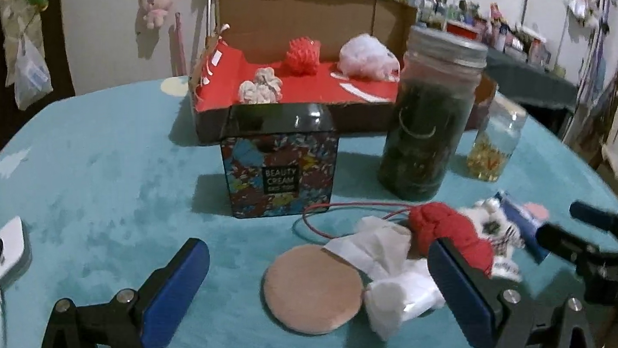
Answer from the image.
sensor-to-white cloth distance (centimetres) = 14
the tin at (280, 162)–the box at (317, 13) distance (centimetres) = 36
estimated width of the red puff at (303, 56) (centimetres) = 5
